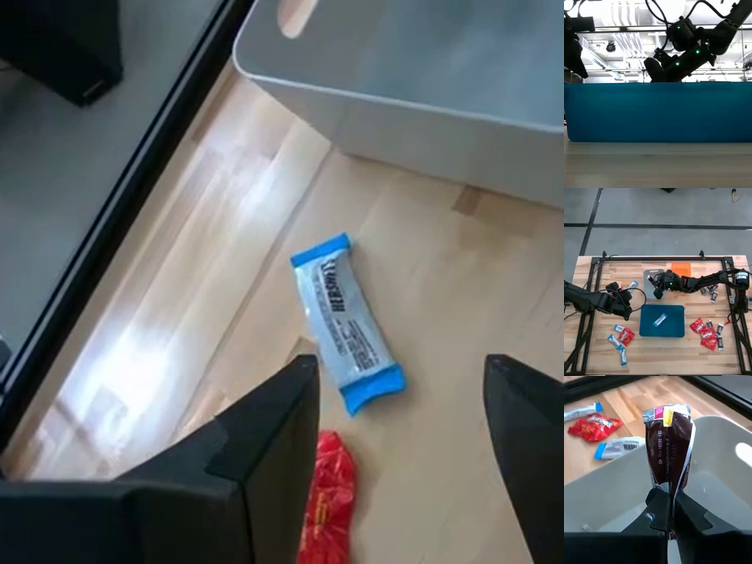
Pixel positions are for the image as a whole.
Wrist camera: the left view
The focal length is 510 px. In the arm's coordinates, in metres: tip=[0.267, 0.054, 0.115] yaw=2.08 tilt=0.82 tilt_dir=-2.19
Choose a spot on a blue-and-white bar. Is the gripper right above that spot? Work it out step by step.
Blue-and-white bar: pixel (348, 326)
Where the gripper would land: (508, 428)
Offset right in the picture: about -0.069 m
Offset up in the picture: about 0.051 m
Picture right, in the arm's axes = (cos(yaw), sin(yaw)) = (cos(2.08), sin(2.08)) = (-0.487, 0.873)
Picture up, in the arm's axes = (-sin(yaw), cos(yaw)) = (-0.873, -0.487)
Move = offset right * picture right + offset up * picture up = -0.069 * (-0.487, 0.873) + 0.051 * (-0.873, -0.487) = (-0.011, -0.085) m
New position = tip + move = (0.267, 0.054) + (-0.011, -0.085) = (0.256, -0.031) m
Distance to move = sqrt((-0.011)^2 + (-0.085)^2) = 0.086 m
Lined up (within 0.02 m)? 0.086 >= 0.02, so no
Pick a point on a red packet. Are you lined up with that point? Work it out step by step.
Red packet: pixel (326, 494)
Where the gripper would land: (508, 428)
Offset right in the picture: about -0.084 m
Offset up in the picture: about -0.025 m
Picture right, in the arm's axes = (cos(yaw), sin(yaw)) = (cos(2.08), sin(2.08)) = (-0.487, 0.873)
Picture up, in the arm's axes = (-sin(yaw), cos(yaw)) = (-0.873, -0.487)
Move = offset right * picture right + offset up * picture up = -0.084 * (-0.487, 0.873) + (-0.025) * (-0.873, -0.487) = (0.063, -0.061) m
New position = tip + move = (0.267, 0.054) + (0.063, -0.061) = (0.330, -0.007) m
Distance to move = sqrt(0.063^2 + (-0.061)^2) = 0.088 m
Lined up (within 0.02 m)? 0.088 >= 0.02, so no
